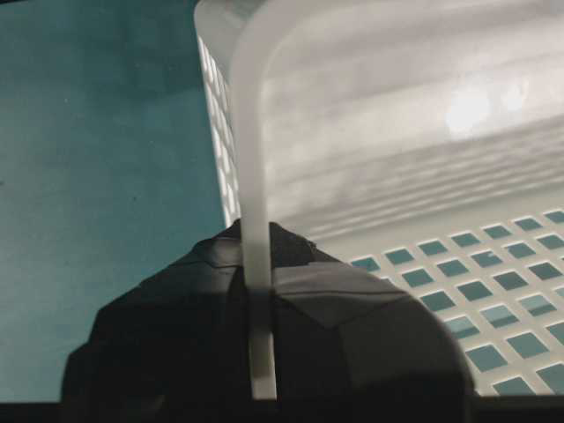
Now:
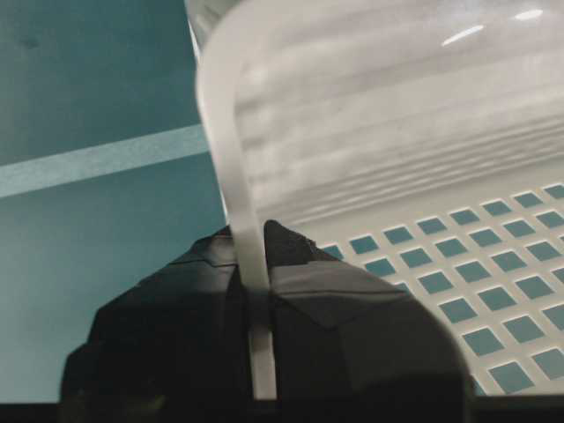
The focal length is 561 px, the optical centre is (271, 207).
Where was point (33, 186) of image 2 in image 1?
out of view
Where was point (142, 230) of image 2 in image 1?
out of view
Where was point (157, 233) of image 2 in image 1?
out of view
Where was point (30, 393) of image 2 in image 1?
out of view
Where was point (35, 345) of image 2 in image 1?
out of view
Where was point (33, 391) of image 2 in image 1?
out of view
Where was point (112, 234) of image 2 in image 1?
out of view
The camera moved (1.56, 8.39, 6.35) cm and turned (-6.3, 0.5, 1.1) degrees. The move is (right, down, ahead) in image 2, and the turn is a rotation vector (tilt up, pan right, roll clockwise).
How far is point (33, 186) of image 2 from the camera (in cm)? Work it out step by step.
Same point in image 1: out of view, so can't triangulate
Depth by eye ≈ 20.9 cm
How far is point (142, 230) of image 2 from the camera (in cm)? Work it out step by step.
Same point in image 1: out of view, so can't triangulate
Depth by eye ≈ 23.2 cm
